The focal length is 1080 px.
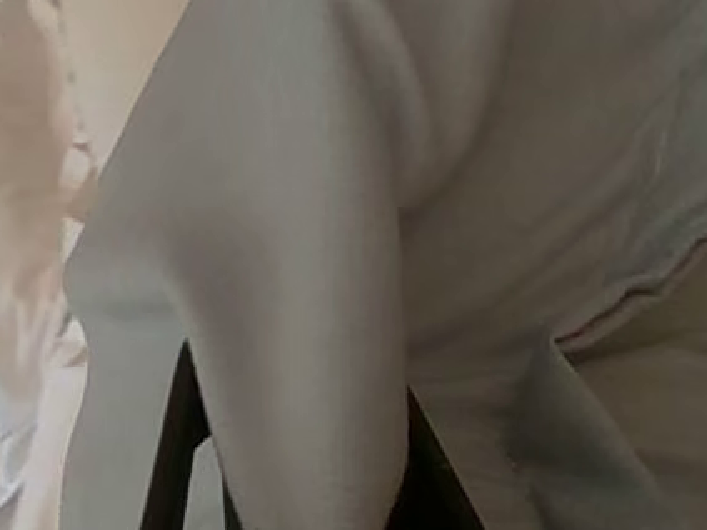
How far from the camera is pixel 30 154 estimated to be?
32.39 inches

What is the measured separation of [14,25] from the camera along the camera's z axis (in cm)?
93.1

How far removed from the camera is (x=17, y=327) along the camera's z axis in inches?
29.49

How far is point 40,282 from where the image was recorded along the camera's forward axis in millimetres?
752

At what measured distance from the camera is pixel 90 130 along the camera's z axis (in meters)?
0.803
